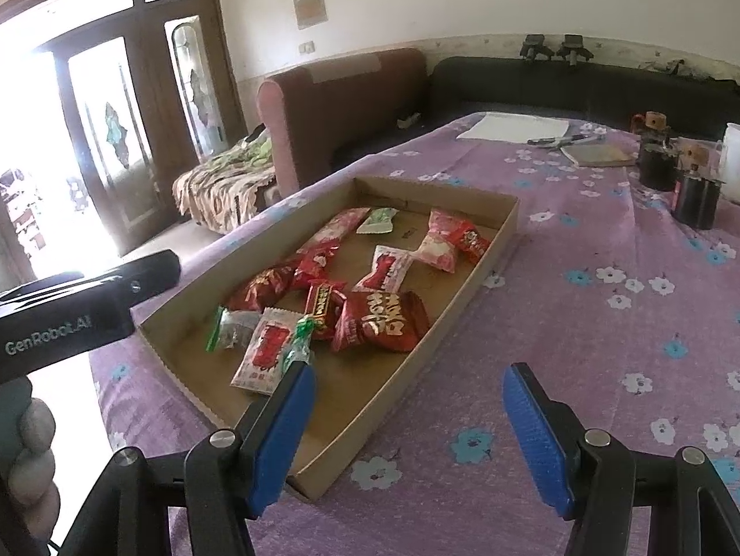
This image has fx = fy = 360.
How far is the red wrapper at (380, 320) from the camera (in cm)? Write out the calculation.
True size ≈ 3.8 cm
Opposite edges: (380, 347), (381, 292)
Size in pixels = sqrt((381 - 380)^2 + (347 - 292)^2) = 55 px
Distance from the camera = focal length * true size / size in pixels = 360 * 3.8 / 55 = 24.9 cm
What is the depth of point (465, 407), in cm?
19.7
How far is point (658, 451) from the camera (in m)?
0.15
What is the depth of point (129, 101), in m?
2.03
